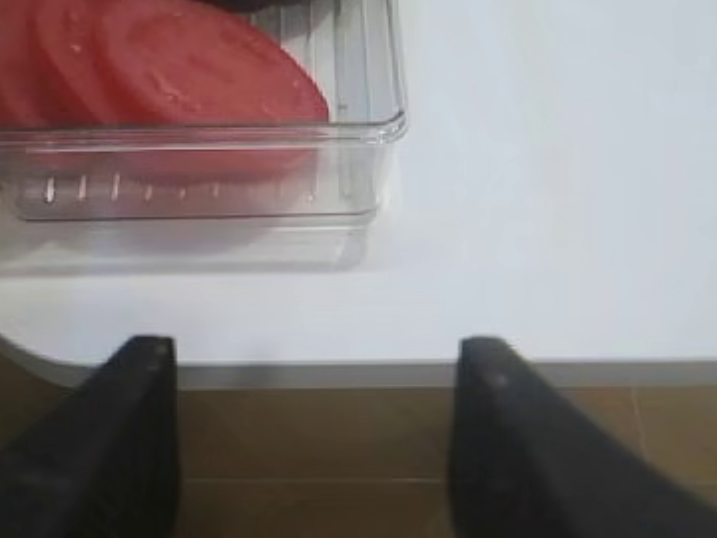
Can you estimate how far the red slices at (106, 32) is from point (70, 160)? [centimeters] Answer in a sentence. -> The Euclidean distance from point (70, 160) to the red slices at (106, 32) measures 4.3 centimeters.
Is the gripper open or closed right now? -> The gripper is open.
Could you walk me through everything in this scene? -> A clear plastic container holding round red slices, which look like tomato, sits at the upper left of a white surface, with something dark partly visible behind the slices. Two dark, blurry gripper fingers reach in from the bottom of the picture. Below the edge of the white surface there is a brown tiled floor.
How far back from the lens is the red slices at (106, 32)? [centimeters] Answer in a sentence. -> From where the picture was taken, the red slices at (106, 32) is about 29.3 centimeters away.
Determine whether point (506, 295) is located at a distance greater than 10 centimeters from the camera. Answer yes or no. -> Yes.
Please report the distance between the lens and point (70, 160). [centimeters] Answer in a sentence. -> Seen from the camera, point (70, 160) lies at a depth of 28.2 centimeters.
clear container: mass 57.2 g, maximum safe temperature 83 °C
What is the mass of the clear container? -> The clear container has a mass of 57.2 g.
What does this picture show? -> It shows a clear container of red, tomato-like slices on a white tabletop, seen from just behind two dark gripper fingers.
